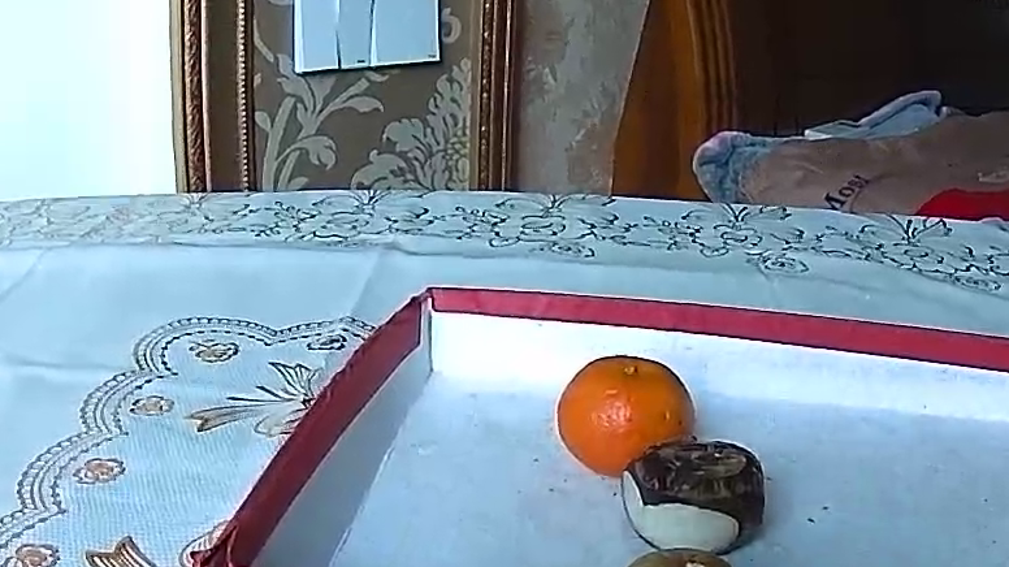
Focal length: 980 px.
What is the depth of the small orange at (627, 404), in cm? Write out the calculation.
Actual size ~ 4.2 cm
Edges: (565, 443), (676, 375)
Apparent size = sqrt((676 - 565)**2 + (443 - 375)**2) = 130 px
Depth = focal length * actual size / apparent size = 980 * 4.2 / 130 = 31.7 cm
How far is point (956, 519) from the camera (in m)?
0.30
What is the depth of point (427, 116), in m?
1.01
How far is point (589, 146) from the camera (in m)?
1.28
